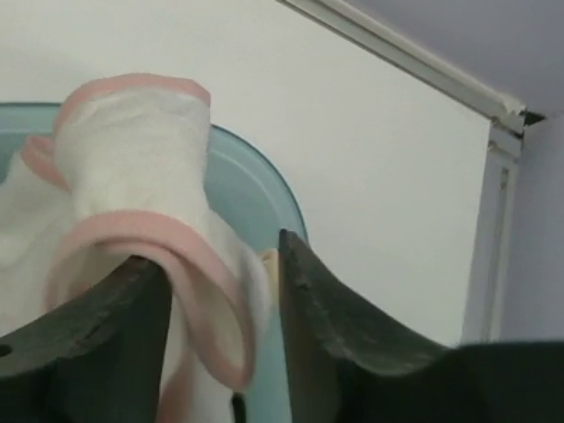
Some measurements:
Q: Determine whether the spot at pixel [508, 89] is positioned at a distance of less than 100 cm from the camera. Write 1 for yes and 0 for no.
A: 1
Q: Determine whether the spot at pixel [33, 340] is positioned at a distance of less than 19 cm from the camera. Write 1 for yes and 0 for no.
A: 1
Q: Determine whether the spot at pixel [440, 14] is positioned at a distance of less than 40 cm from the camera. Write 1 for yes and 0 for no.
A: 0
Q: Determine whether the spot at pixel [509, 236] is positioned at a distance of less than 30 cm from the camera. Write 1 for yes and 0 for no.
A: 0
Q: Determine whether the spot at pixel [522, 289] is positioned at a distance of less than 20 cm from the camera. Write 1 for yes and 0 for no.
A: 0
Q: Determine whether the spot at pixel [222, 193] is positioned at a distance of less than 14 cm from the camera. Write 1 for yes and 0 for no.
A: 0
